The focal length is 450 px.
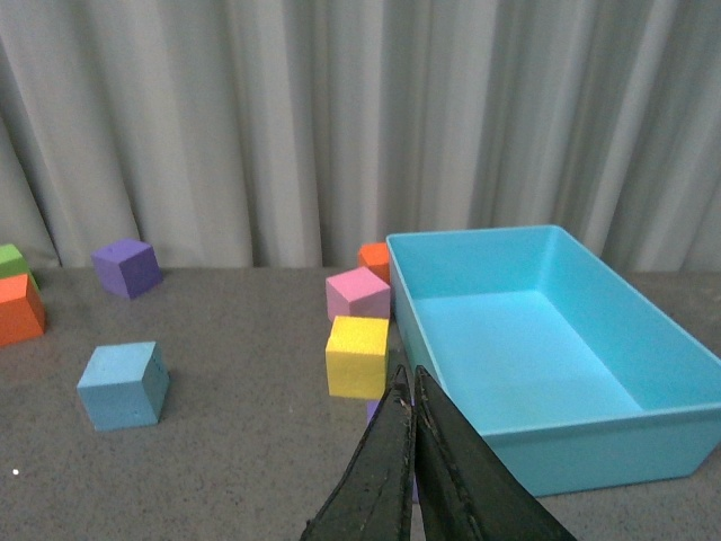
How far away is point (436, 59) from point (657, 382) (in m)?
0.480

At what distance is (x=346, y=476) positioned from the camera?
68mm

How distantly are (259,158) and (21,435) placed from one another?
0.440 m

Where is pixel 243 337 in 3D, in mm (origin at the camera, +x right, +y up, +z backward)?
(-147, -77, -563)

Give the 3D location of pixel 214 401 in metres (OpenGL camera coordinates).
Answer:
(-0.154, -0.132, -0.469)

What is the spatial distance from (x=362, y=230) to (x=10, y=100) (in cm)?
52.4

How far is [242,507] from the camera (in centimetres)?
36.8

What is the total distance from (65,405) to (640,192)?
2.710 feet

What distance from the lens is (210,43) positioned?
22.21 inches

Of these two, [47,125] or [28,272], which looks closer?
[47,125]

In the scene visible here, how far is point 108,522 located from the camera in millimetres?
359

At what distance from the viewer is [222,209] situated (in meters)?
0.674

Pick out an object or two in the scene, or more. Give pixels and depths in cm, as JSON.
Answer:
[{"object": "turquoise bin", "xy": [540, 351], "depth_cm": 53.5}]

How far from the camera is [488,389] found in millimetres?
480

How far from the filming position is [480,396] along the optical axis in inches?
18.59

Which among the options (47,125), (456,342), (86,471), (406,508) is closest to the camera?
(406,508)

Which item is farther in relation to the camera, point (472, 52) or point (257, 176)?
point (257, 176)

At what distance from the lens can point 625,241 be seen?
2.433ft
